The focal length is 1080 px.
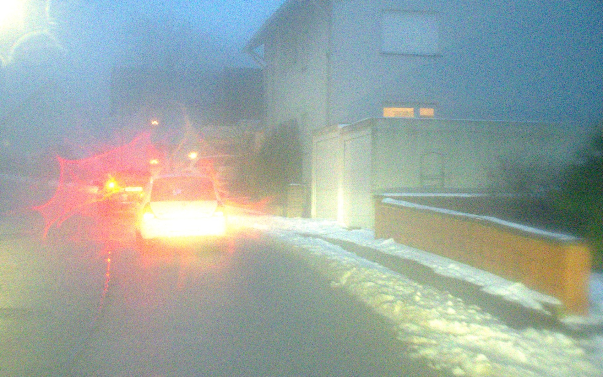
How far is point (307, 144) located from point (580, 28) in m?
9.12

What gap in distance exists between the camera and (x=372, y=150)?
24.0m

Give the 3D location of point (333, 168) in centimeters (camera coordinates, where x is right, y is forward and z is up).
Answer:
(88, 2759, 42)

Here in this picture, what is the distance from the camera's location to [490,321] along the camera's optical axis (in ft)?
33.0

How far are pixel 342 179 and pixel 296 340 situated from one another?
1727 cm

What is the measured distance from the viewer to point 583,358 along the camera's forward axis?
27.5ft

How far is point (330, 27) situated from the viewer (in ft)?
108

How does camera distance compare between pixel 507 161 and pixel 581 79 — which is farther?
pixel 581 79

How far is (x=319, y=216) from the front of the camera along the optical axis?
28583mm

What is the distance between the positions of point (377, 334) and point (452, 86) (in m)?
22.8

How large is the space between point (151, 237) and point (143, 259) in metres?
0.41

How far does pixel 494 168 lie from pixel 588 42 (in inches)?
431

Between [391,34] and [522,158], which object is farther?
[391,34]

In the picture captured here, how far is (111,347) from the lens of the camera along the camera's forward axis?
9.32m

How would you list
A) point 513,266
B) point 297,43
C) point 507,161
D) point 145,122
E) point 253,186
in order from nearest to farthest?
point 513,266, point 507,161, point 253,186, point 297,43, point 145,122

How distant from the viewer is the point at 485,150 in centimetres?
2364

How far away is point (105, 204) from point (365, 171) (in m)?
10.3

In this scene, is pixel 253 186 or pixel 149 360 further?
pixel 253 186

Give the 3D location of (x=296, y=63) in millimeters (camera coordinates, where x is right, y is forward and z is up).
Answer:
(-86, 37487, 4198)

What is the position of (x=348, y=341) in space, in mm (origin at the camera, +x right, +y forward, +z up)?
(429, 9434, -1367)

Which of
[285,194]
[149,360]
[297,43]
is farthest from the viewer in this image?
[297,43]

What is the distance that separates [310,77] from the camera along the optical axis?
3628 centimetres

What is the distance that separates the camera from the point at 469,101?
105 ft
